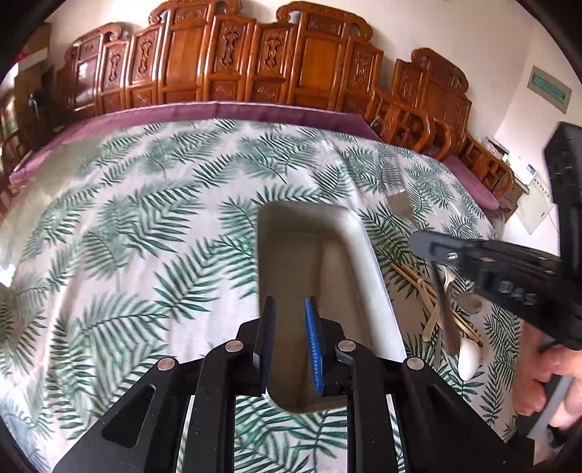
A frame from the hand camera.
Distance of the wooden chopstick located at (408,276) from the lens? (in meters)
0.28 meters.

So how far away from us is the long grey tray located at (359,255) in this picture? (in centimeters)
25 centimeters.

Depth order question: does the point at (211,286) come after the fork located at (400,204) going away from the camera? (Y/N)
Y.

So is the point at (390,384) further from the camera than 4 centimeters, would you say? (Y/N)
Y.

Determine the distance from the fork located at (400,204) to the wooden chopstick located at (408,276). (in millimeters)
157 millimeters.

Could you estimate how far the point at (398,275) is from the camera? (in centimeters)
28 centimeters.

